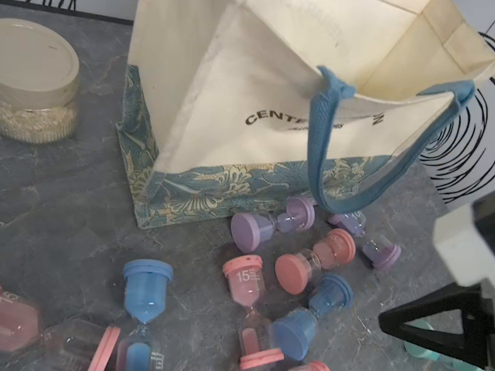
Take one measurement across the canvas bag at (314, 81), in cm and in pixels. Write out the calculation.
True size ~ 36.3 cm
Opposite edges: (126, 81), (484, 81)
Size in the image = 484 - 126 = 358 px
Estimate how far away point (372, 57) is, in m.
0.398
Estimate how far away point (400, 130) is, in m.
0.384
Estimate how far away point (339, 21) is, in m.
0.356
